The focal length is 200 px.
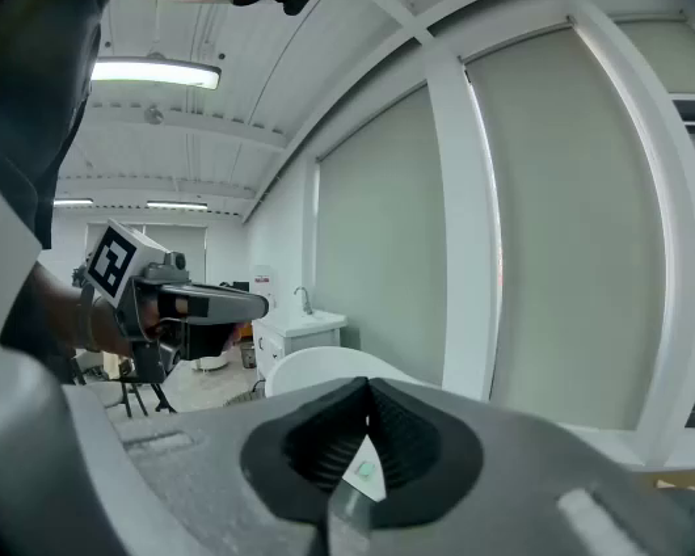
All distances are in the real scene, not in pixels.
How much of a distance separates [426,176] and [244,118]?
2.188 m

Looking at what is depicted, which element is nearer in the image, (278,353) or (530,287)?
(530,287)

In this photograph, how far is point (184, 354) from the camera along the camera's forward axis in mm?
158

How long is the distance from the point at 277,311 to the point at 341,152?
6.024 ft

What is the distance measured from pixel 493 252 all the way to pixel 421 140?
3.076 feet

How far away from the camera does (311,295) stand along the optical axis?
2.249 metres

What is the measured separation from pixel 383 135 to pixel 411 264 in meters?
1.115

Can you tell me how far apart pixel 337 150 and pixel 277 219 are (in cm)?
149.5

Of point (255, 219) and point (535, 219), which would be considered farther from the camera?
point (255, 219)

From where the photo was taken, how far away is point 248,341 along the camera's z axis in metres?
3.381

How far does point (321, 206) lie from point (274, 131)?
1196 mm

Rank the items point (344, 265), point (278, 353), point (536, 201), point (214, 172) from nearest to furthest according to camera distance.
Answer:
1. point (536, 201)
2. point (278, 353)
3. point (344, 265)
4. point (214, 172)

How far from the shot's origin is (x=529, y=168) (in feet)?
2.136

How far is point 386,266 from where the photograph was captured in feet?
4.603

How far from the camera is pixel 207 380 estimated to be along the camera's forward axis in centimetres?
188.5

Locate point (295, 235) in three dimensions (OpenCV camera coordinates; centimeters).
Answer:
(-62.5, -51.2, 233.7)

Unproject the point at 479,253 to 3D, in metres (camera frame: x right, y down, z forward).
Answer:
(0.573, -0.108, 0.756)

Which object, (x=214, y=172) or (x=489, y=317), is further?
(x=214, y=172)

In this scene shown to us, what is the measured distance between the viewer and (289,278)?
2497 millimetres

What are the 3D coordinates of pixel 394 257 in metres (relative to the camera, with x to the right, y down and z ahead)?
(0.323, -0.143, 1.348)

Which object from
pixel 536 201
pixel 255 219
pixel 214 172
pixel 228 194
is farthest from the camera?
pixel 255 219

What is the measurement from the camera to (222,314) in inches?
6.55

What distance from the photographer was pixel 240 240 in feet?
17.769
